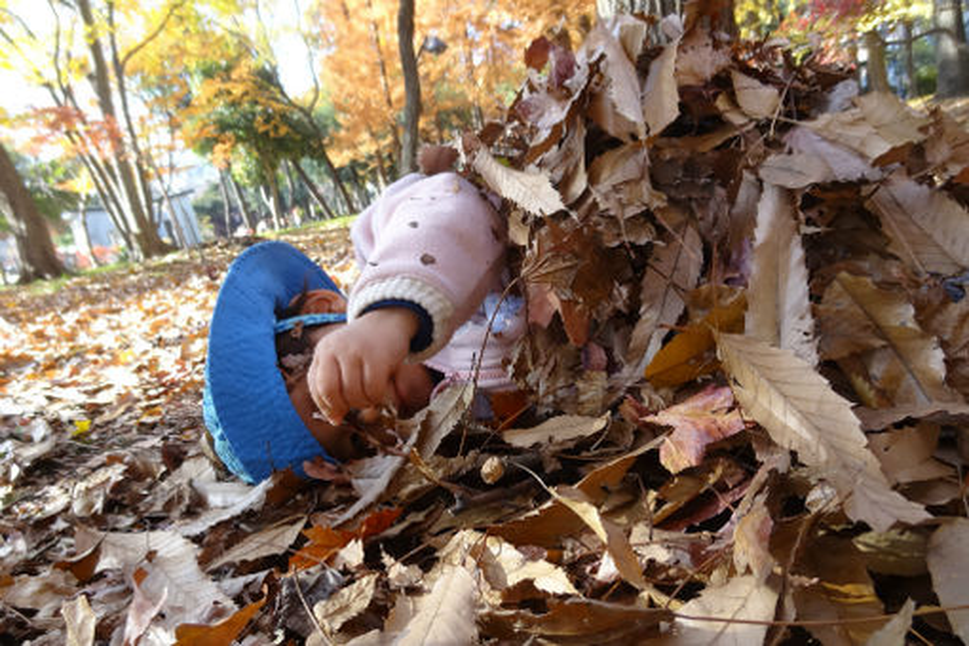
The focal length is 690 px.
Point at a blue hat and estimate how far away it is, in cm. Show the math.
Position in the image: (253, 363)
Opposite edges: (251, 481), (265, 242)
Apparent size = √((265 − 251)² + (481 − 242)²) = 239 px
Real size ≈ 24.0 cm
Depth = focal length × real size ÷ apparent size = 690 × 24.0 ÷ 239 = 69.3 cm
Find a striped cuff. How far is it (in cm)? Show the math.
Position in the image: (411, 295)
Opposite edges: (361, 289), (449, 322)
Apparent size = √((449 − 361)² + (322 − 289)²) = 94 px
Real size ≈ 8.4 cm
Depth = focal length × real size ÷ apparent size = 690 × 8.4 ÷ 94 = 61.7 cm
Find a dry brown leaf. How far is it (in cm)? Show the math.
Position in the image: (814, 428)
Opposite edges: (724, 335), (903, 521)
Apparent size = √((903 − 724)² + (521 − 335)²) = 258 px
Real size ≈ 14.3 cm
Depth = focal length × real size ÷ apparent size = 690 × 14.3 ÷ 258 = 38.2 cm
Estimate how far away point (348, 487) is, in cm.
66.2
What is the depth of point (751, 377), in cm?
41.4
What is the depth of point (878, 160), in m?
0.519
